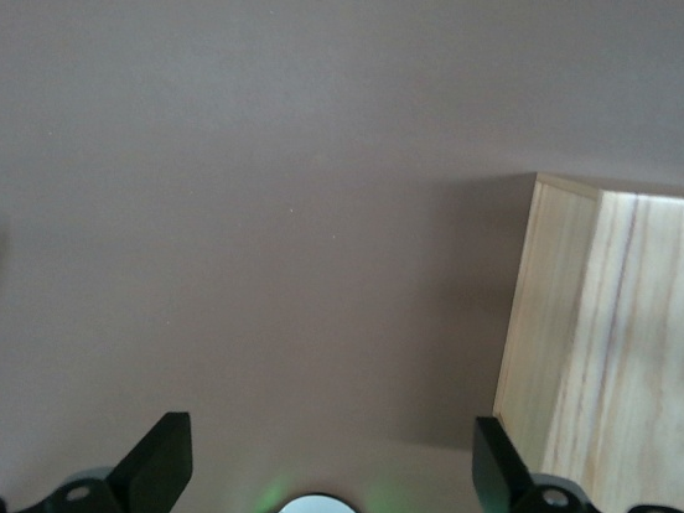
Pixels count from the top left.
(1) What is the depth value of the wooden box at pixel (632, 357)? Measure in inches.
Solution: Around 16.4 inches
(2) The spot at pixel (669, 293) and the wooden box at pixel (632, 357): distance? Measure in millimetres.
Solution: Around 66 millimetres
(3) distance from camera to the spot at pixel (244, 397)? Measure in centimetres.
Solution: Around 72.4 centimetres
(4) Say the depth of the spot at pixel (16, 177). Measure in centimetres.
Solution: Around 69.1 centimetres
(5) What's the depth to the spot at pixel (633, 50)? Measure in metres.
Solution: Around 0.553 metres
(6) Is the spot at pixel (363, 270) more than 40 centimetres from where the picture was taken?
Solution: Yes
